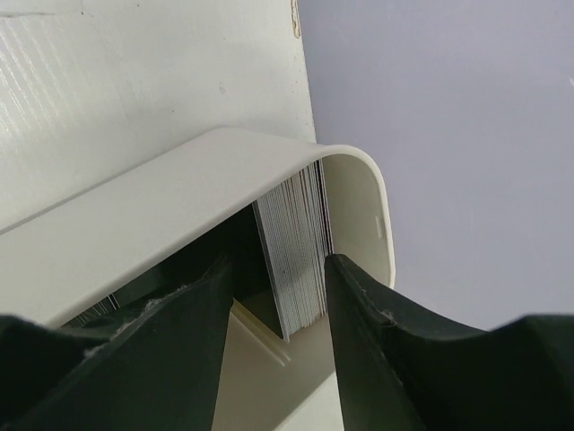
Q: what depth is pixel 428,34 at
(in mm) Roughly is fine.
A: 178
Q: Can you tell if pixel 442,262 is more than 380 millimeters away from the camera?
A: nope
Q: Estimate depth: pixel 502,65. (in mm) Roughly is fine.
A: 159
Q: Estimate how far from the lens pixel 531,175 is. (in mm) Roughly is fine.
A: 169
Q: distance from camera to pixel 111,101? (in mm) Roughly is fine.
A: 142
